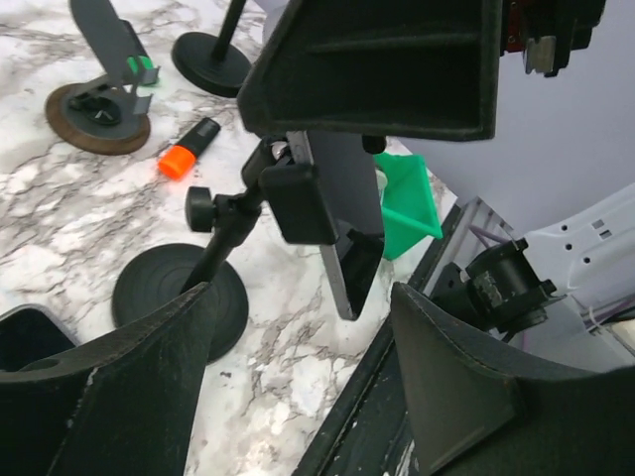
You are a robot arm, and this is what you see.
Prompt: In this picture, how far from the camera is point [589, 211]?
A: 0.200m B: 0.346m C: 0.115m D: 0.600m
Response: B

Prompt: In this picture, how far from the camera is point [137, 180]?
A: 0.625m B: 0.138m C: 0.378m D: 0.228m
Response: C

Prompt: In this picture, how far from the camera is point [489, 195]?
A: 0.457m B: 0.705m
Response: B

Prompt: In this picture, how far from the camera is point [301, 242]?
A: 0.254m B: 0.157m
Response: B

